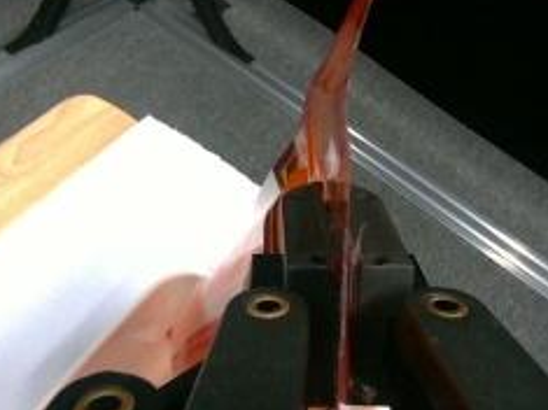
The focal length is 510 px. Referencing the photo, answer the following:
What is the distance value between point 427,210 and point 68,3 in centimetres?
98.6

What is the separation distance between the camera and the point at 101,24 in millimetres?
1299

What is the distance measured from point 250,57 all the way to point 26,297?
44.68 inches

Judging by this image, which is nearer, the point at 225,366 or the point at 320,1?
the point at 225,366

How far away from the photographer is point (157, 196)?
1.159ft

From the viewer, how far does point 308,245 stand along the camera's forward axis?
91 millimetres

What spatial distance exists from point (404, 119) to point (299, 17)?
40.9 centimetres

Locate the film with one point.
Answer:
(334, 124)

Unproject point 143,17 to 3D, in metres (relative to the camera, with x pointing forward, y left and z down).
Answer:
(1.354, 0.347, -0.500)

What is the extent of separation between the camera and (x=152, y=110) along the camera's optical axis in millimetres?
1196

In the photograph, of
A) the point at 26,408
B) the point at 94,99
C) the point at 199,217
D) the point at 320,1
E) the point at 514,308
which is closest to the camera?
the point at 26,408

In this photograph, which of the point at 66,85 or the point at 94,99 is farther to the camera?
the point at 66,85

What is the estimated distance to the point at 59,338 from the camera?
0.294 m

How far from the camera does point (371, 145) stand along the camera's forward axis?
4.119 ft

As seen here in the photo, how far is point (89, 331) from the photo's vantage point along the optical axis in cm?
29.9

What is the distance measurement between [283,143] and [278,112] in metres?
0.094

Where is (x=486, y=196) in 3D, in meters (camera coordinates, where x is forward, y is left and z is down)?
(1.230, -0.519, -0.020)

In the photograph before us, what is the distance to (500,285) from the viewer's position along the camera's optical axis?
3.618ft
